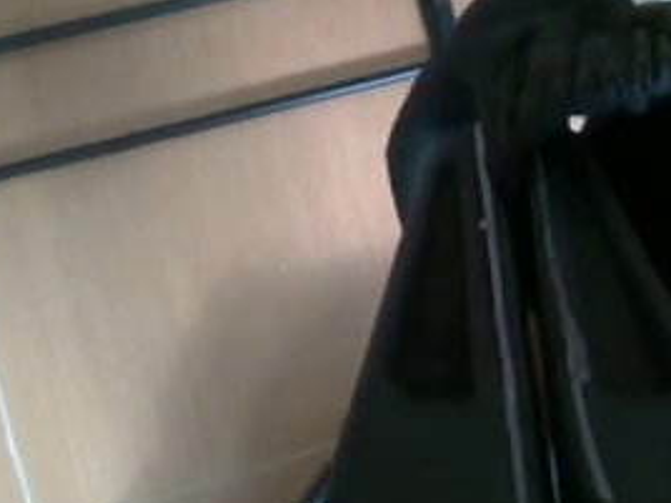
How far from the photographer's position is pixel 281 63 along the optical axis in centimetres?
109.4

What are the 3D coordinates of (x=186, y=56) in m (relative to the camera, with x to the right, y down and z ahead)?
(-0.193, -0.258, 1.093)

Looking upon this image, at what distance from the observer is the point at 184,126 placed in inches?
42.82

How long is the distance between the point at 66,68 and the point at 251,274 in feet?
1.165

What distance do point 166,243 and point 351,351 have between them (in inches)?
10.90

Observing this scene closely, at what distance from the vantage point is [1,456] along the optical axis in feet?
3.569

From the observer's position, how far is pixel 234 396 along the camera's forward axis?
109.0 centimetres

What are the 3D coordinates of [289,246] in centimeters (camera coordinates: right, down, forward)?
(-5.8, -0.8, 109.3)

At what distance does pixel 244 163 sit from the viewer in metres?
1.094

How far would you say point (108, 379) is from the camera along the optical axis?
3.576 feet

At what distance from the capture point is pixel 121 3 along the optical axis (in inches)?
42.94

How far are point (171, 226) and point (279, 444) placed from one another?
0.313 meters

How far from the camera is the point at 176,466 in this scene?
42.83 inches

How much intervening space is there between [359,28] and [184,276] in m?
0.401

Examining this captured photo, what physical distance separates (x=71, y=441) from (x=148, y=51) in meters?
0.505

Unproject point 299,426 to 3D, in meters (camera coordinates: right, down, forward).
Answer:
(-0.043, 0.224, 1.090)

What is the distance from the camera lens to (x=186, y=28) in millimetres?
1093

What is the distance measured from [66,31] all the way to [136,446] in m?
0.535
